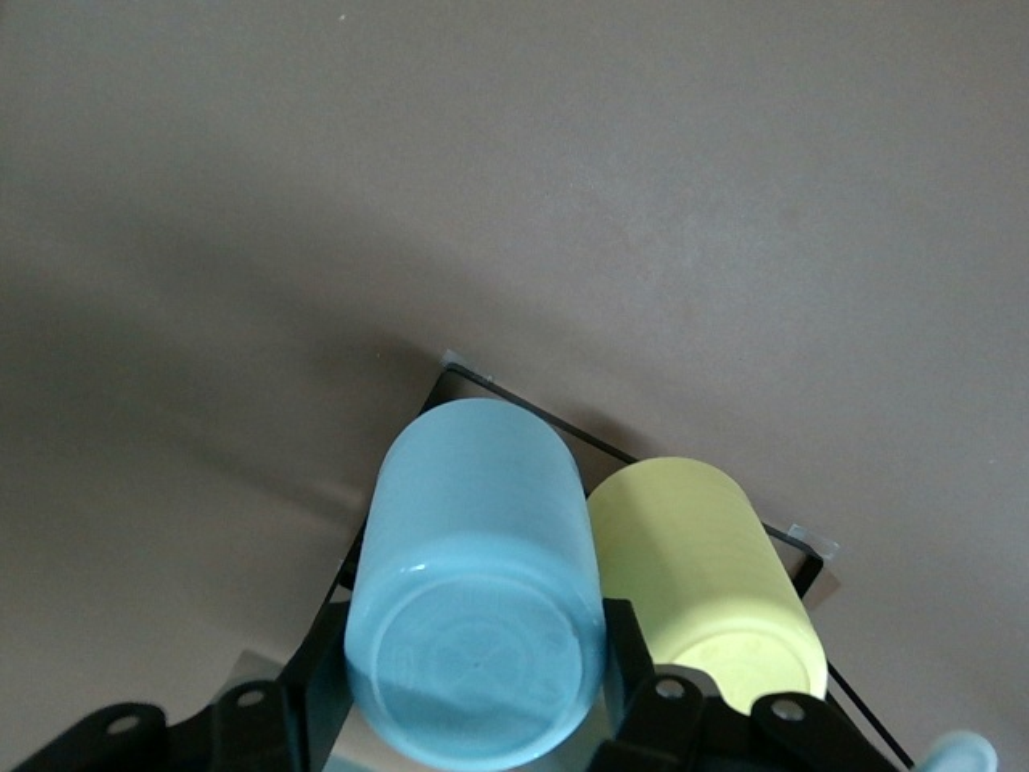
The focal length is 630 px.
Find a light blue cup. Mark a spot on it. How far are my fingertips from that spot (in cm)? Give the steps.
Where the fingertips would meet: at (480, 628), depth ~ 16.4 cm
Light blue cup: at (473, 647), depth ~ 13.0 cm
Forward = object depth - fingertip depth = 13.0 - 16.4 = -3.4 cm
Right of the fingertips ~ 0.1 cm
Down from the fingertips ~ -0.9 cm
Straight-line distance = sqrt(forward**2 + right**2 + down**2) = sqrt((-3.4)**2 + 0.1**2 + (-0.9)**2) = 3.5 cm
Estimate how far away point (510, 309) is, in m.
0.307
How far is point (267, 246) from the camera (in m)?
0.296
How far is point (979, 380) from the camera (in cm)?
32.5
